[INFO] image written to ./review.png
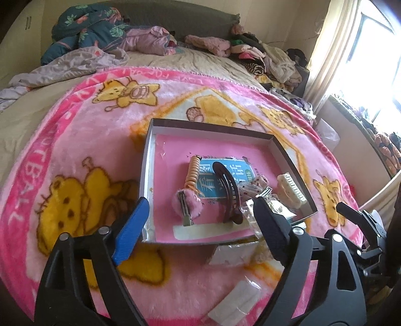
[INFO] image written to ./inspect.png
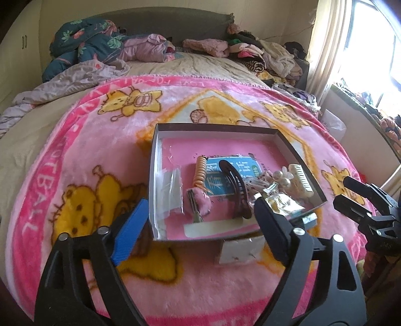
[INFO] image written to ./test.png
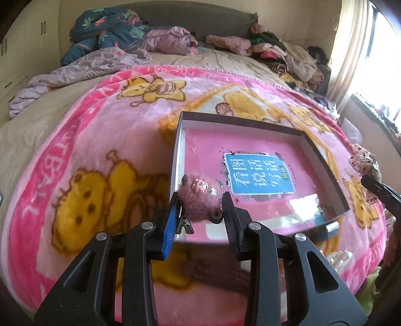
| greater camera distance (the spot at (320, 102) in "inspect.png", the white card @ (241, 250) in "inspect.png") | The spot at (320, 102) in "inspect.png". |
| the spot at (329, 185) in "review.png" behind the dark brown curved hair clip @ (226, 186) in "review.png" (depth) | 4.7 inches. |
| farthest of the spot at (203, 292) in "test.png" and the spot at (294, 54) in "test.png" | The spot at (294, 54) in "test.png". |
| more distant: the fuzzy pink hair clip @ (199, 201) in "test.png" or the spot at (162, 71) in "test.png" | The spot at (162, 71) in "test.png". |
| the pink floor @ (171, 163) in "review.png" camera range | 10.5 inches. |
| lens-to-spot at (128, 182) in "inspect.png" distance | 9.2 inches. |
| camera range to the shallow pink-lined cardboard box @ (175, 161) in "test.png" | 7.7 inches. |
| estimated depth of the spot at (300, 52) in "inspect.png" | 52.9 inches. |
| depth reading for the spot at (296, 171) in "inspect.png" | 10.0 inches. |
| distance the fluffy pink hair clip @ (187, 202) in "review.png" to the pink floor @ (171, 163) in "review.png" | 3.9 inches. |
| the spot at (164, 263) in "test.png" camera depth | 5.6 inches. |
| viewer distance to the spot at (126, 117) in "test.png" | 11.8 inches. |
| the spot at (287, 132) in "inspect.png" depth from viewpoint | 17.2 inches. |
